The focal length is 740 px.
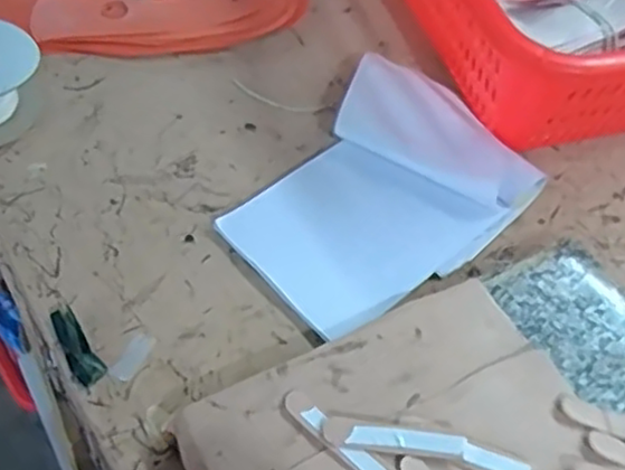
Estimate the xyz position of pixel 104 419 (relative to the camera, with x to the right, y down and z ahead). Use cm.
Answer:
(-12.1, 10.7, 43.3)

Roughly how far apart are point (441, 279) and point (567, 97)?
0.155 meters

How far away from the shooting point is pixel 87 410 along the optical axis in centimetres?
43.6

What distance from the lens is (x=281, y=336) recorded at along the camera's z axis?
478mm

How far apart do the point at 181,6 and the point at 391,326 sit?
34.4cm

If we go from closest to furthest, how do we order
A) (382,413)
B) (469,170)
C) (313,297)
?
1. (382,413)
2. (313,297)
3. (469,170)

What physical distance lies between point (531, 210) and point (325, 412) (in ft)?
0.786

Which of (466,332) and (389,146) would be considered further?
(389,146)

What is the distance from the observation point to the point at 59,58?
584 millimetres

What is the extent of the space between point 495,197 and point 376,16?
0.802ft

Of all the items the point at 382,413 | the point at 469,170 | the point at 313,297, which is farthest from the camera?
the point at 469,170

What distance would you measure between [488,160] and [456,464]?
0.742ft

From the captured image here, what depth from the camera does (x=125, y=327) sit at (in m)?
0.467

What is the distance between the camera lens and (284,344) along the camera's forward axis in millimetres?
476

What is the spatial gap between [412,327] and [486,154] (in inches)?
6.16

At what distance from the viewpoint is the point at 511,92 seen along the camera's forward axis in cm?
53.3

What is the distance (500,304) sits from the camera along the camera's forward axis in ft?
1.610

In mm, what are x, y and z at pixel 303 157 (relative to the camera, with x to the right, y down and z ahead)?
(-7, -60, 570)

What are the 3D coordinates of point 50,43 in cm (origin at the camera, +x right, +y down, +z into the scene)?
(-21.1, -15.5, 58.4)

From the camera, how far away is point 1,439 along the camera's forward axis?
110.5 centimetres

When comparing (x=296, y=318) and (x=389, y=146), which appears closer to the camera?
(x=296, y=318)

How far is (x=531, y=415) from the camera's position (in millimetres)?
446

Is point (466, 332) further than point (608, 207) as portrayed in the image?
No
